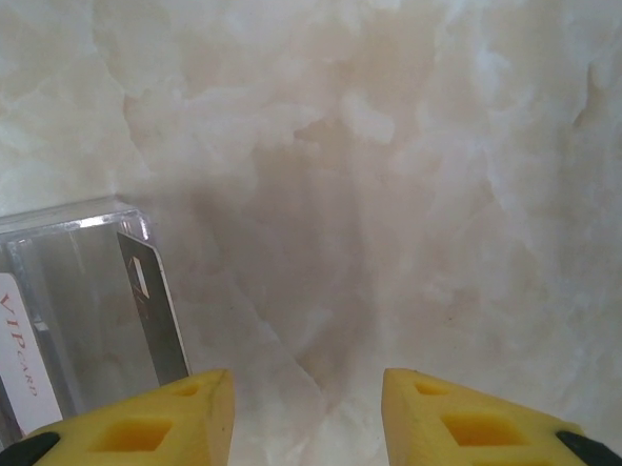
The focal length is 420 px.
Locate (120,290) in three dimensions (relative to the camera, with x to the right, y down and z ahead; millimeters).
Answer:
(-74, 22, 159)

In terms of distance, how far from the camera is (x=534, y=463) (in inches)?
2.27

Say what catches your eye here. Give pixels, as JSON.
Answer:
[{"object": "tray", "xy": [65, 223]}]

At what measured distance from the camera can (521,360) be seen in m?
0.202

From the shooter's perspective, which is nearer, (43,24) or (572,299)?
(43,24)

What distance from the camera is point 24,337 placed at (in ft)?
0.347

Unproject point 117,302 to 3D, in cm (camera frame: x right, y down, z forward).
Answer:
(-7.6, 2.7, 16.0)

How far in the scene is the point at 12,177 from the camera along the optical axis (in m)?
0.146

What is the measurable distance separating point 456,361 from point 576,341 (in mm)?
66

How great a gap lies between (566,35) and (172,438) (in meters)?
0.210

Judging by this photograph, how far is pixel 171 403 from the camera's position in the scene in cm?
7.3

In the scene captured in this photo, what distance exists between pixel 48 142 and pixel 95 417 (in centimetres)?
11.6

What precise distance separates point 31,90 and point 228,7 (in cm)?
7.6

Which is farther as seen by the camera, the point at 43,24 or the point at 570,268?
the point at 570,268

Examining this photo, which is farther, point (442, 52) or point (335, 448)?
point (335, 448)

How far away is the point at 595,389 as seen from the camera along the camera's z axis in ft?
0.704

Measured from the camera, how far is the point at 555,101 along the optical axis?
18.2 cm

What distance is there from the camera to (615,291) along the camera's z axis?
20.6cm
